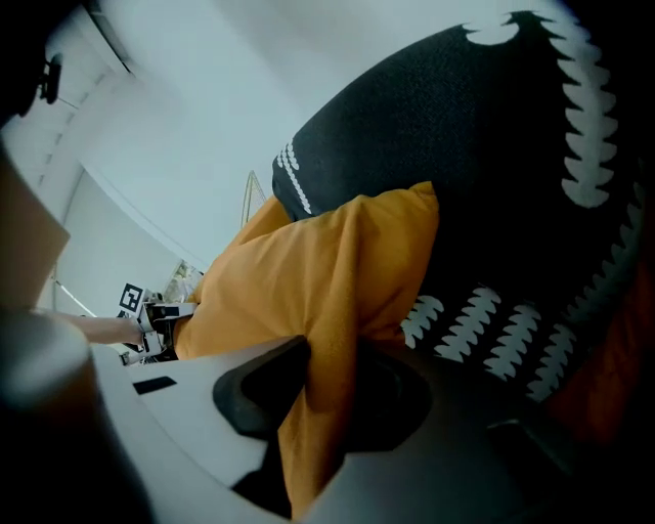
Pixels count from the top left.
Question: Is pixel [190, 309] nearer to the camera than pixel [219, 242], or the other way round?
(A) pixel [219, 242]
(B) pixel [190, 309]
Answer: (B)

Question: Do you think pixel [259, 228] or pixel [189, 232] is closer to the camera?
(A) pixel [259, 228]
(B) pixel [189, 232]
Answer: (A)

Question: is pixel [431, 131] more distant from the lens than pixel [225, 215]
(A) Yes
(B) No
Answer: (B)

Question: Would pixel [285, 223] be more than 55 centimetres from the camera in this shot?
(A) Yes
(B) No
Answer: (A)

